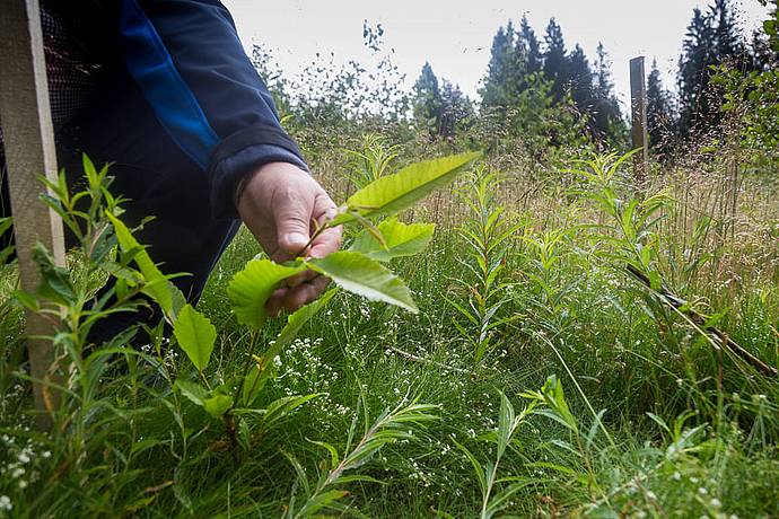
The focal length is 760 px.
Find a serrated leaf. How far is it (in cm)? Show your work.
Pixel: (405, 186)
Edges: (332, 222), (480, 154)
Size in the image = √((480 − 332)² + (222 − 154)²) = 163 px
Real size ≈ 14.0 cm
Distance = focal length × real size / size in the image = 760 × 14.0 / 163 = 65.3 cm
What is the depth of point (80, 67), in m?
0.998
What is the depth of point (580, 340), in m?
1.174
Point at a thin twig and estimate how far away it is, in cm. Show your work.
Pixel: (427, 361)
Edges: (384, 346), (472, 374)
Size in the image = √((472 − 384)² + (374 − 346)²) = 92 px
Real size ≈ 13.0 cm
Distance = focal length × real size / size in the image = 760 × 13.0 / 92 = 107.4 cm
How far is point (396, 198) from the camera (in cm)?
65.7
